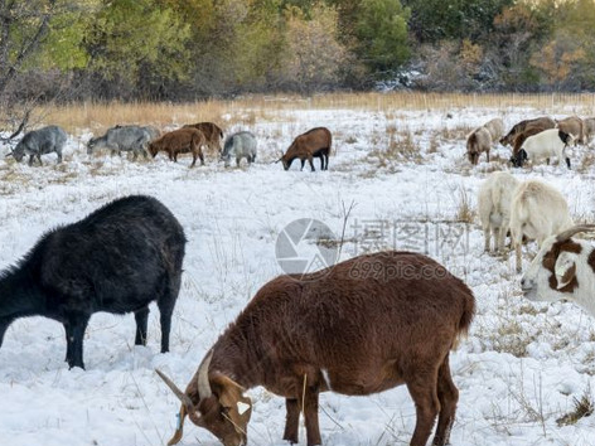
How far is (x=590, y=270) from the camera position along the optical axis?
5.45 metres

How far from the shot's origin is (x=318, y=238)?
38.8 feet

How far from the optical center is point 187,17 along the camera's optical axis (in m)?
45.5

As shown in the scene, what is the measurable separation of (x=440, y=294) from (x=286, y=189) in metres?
11.0

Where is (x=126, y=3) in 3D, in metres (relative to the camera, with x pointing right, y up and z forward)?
(-8.27, 10.74, 39.74)

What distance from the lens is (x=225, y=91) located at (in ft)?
152

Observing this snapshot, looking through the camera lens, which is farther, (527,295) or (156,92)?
(156,92)

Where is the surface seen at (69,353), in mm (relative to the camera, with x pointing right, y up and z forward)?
(-1966, -1139, 7004)

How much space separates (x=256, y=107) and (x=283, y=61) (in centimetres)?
1611

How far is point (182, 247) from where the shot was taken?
25.4ft

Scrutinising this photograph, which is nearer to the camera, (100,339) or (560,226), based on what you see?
(100,339)

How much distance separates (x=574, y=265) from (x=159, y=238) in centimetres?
381

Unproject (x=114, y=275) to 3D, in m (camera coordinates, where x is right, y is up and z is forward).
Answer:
(-1.61, -0.47, 7.10)

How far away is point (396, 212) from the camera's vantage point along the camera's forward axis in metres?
13.4

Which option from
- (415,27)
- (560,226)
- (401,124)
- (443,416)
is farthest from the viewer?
(415,27)

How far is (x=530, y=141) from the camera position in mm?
18502

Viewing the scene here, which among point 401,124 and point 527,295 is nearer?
point 527,295

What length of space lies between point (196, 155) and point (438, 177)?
6611 millimetres

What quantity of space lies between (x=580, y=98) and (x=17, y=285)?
3261 centimetres

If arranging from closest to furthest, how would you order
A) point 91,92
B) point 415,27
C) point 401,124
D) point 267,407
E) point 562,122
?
point 267,407
point 562,122
point 401,124
point 91,92
point 415,27

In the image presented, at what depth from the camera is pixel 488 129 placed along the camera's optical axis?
19.6m

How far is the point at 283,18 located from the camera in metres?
58.2

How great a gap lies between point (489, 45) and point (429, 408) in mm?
55482
